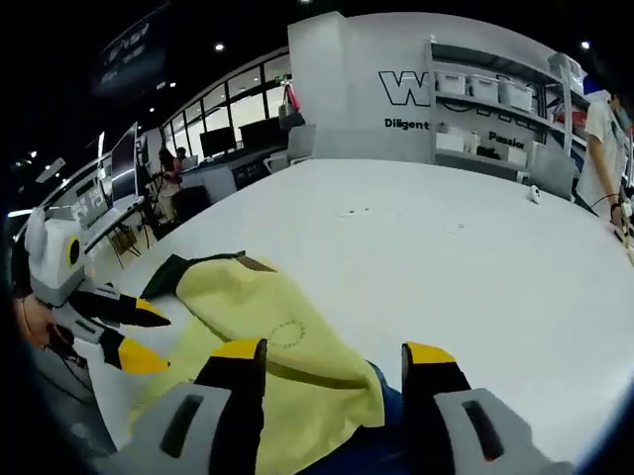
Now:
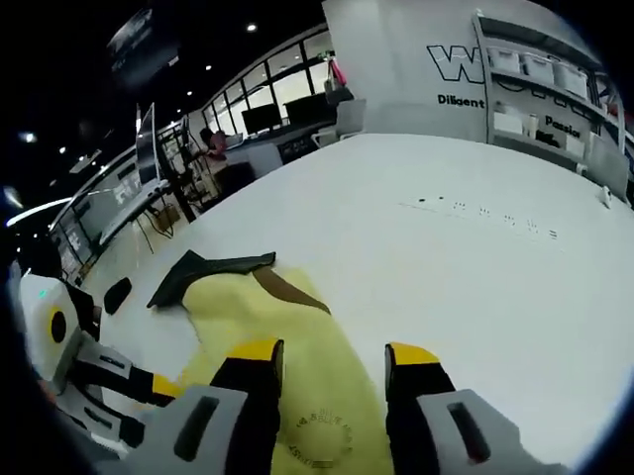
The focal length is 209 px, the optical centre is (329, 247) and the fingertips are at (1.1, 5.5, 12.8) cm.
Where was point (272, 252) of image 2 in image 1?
[243, 251]
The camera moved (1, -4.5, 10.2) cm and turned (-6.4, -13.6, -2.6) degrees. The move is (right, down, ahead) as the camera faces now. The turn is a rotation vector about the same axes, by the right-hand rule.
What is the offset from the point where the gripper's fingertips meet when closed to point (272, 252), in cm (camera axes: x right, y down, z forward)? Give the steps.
Match in image 1: (243, 251)
Lens distortion: small
Without the rotation = (243, 251) rotated by (6.4, 13.6, 2.6) degrees = (297, 225)
Disparity in y = 225 − 252 = -27 px
Pixels from centre = 225 − 247 = -22 px
Depth = (focal length × move down − pixels from centre × move ahead) / disparity = (209 × (-4.5) − (-22) × 10.2) / (-27) = (-940.5 − (-224.4)) / (-27) = -716.1 / (-27) = 26.5 cm
Right of the camera ≈ -7.4 cm
Down from the camera ≈ 0.7 cm
Offset = (right, down, depth) − fingertips = (-7.4, 0.7, 26.5) − (1.1, 5.5, 12.8) = (-8.5, -4.8, 13.7) cm
Would closing now pinch that exact spot? no
